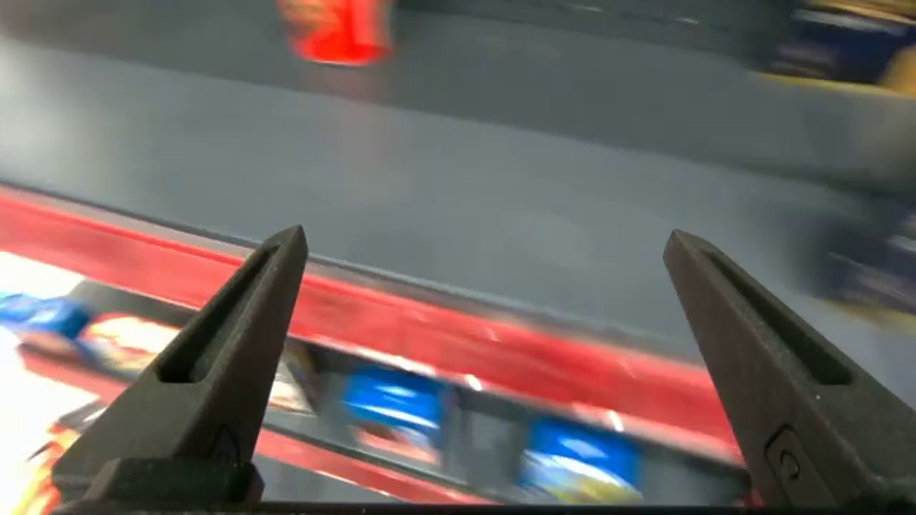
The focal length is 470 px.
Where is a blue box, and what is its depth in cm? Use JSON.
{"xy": [580, 465], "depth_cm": 44.4}
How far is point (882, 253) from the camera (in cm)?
20.1
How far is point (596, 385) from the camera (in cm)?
22.1
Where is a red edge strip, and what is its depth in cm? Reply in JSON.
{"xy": [606, 384], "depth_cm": 21.9}
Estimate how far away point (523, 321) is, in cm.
22.3
